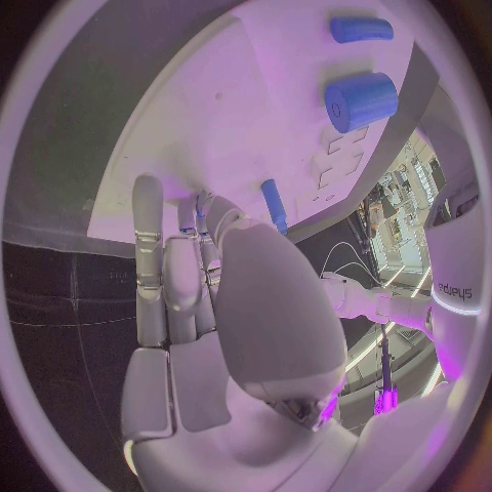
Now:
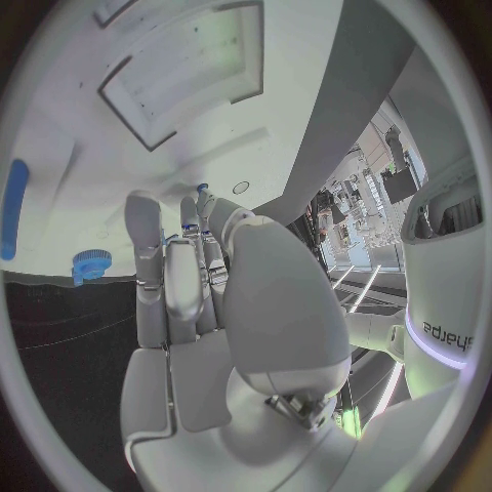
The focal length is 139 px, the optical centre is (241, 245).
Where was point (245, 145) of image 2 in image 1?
[338, 179]
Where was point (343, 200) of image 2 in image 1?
[394, 191]
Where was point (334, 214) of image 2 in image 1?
[385, 208]
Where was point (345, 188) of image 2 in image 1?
[396, 178]
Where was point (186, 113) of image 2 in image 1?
[332, 178]
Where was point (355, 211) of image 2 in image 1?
[406, 204]
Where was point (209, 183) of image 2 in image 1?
[318, 196]
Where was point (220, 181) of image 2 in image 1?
[322, 195]
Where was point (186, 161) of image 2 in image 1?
[315, 187]
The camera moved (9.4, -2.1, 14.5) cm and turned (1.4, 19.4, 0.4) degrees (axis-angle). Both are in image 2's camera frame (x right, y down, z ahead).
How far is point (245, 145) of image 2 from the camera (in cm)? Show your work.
In image 1: (338, 179)
Lens distortion: too large to triangulate
Estimated depth ≈ 11.1 cm
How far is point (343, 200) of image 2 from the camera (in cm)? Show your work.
In image 1: (394, 191)
Lens distortion: too large to triangulate
Estimated depth ≈ 275.5 cm
